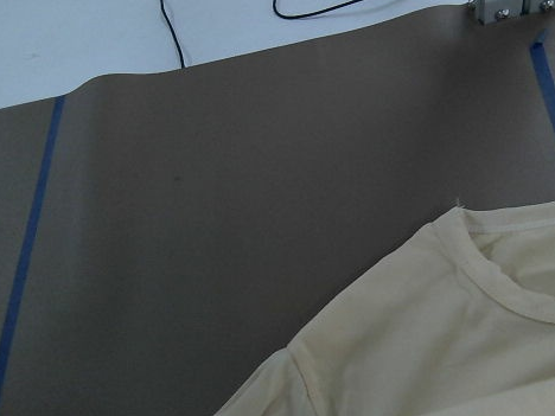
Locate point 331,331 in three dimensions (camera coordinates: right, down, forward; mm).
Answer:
(33, 75, 330)

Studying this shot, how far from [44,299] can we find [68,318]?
28 millimetres

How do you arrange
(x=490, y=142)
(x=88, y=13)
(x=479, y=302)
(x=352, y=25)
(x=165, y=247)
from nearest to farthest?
1. (x=479, y=302)
2. (x=490, y=142)
3. (x=165, y=247)
4. (x=352, y=25)
5. (x=88, y=13)

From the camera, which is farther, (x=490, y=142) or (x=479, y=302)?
(x=490, y=142)

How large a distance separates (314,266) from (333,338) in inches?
1.99

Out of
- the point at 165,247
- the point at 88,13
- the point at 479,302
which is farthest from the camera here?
the point at 88,13

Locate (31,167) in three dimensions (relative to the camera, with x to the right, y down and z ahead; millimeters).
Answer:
(-206, -34, 478)

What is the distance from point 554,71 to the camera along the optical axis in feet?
1.230

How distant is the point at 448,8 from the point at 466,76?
0.071 meters

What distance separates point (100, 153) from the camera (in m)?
0.463

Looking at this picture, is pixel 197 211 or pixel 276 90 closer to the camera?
pixel 197 211

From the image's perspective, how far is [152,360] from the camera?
0.356 meters

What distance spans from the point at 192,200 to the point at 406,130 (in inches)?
6.45

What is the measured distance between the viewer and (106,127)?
47.6 cm

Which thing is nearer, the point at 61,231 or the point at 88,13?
the point at 61,231

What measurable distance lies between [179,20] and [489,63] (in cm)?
42.6

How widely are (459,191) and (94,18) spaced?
23.01 inches

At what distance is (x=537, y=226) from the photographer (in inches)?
12.77

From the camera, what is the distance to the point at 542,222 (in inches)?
12.79

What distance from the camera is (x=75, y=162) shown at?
1.529 feet

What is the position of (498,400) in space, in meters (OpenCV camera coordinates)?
(0.079, 0.069, 0.191)

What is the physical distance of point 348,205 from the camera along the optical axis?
0.371 metres

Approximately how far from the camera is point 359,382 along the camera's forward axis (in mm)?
311
